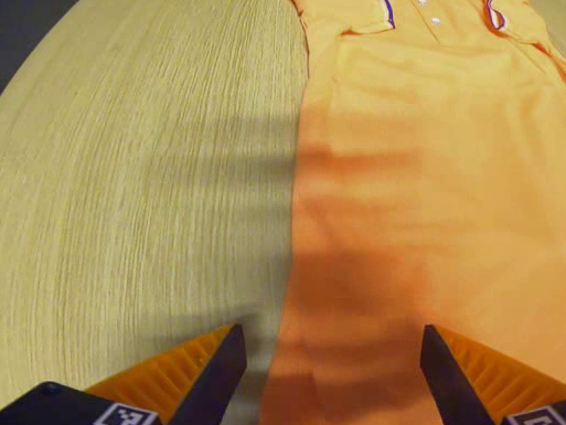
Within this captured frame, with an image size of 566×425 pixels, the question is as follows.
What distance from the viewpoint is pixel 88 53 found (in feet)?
1.087

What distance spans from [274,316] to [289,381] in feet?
0.143

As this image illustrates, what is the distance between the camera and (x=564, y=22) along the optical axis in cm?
31.9

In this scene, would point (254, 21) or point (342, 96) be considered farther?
point (254, 21)

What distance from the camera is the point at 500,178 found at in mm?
214

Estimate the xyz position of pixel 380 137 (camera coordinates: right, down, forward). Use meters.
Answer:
(0.068, -0.060, 0.237)

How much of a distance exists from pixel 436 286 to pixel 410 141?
0.117m

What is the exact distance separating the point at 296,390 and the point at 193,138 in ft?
0.673

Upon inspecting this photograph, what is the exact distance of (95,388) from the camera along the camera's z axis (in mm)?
94

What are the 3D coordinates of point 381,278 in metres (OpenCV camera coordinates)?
(0.055, 0.044, 0.192)

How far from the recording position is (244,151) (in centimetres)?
24.6

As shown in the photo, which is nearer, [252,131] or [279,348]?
[279,348]

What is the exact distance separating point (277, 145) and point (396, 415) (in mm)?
211

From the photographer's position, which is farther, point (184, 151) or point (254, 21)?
point (254, 21)

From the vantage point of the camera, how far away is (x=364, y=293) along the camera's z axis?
7.47 inches

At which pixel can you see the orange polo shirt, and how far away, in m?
(455, 194), 0.211 m

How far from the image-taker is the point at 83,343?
0.629 feet

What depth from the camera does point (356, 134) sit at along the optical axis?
24.0 cm
